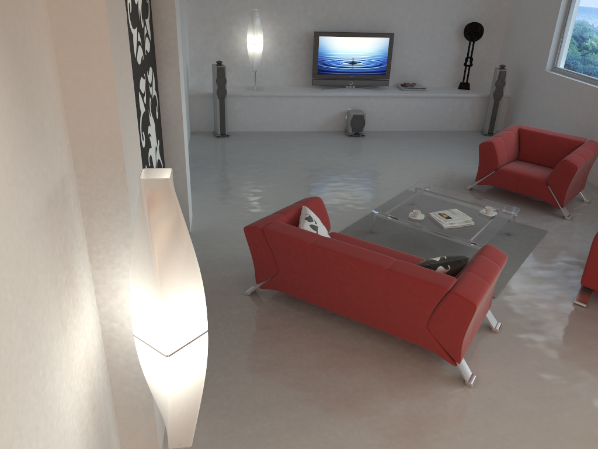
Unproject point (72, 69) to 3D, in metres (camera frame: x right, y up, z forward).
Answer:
(-0.85, 0.58, 1.93)

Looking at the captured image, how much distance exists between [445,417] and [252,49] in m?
6.76

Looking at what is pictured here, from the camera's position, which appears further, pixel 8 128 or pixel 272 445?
pixel 272 445

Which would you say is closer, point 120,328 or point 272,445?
point 120,328

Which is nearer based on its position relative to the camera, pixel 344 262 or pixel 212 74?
pixel 344 262

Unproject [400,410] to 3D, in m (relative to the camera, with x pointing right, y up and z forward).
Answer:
(0.64, -1.17, 3.27)

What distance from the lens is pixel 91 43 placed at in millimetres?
1900

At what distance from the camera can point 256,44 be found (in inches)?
328

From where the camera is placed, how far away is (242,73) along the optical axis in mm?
8908

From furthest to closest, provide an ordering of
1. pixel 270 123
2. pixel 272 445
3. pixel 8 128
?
pixel 270 123 → pixel 272 445 → pixel 8 128

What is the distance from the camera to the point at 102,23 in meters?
1.87

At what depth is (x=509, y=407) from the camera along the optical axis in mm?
3319

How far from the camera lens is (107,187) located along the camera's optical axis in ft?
7.05

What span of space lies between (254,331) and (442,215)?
2.34 metres

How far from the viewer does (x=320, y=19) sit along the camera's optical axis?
342 inches

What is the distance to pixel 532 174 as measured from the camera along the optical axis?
6.12 metres

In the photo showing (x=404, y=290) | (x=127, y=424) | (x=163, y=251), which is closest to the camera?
(x=163, y=251)

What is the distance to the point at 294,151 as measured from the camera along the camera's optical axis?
7853mm

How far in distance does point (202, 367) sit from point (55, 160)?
3.49 feet

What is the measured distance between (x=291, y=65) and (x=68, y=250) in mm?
7548

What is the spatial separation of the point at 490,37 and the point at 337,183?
4.71m

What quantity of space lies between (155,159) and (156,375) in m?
2.55

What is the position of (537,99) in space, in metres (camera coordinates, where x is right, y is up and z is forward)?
(3.79, 1.99, 8.23)
